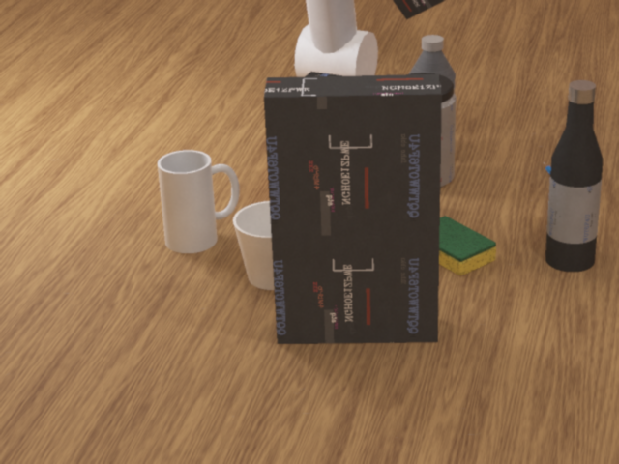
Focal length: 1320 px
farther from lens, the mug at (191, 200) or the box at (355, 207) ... the mug
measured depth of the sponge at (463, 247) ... 1.60 m
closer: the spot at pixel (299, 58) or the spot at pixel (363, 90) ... the spot at pixel (363, 90)
